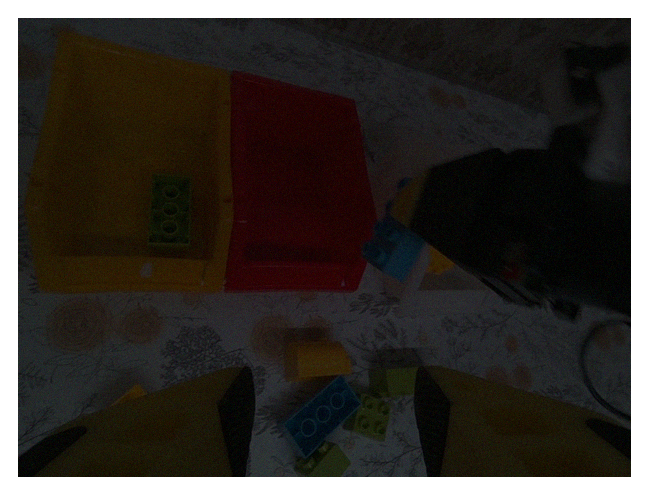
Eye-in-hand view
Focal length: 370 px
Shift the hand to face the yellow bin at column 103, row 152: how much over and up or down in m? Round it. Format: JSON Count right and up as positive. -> {"right_m": -0.20, "up_m": 0.01}
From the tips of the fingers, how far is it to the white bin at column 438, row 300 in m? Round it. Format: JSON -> {"result_m": 0.29}
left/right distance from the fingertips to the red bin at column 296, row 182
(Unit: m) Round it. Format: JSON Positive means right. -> {"right_m": -0.04}
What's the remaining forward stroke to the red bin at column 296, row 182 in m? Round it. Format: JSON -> {"result_m": 0.31}
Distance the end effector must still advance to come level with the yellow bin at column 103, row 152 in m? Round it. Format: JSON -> {"result_m": 0.25}
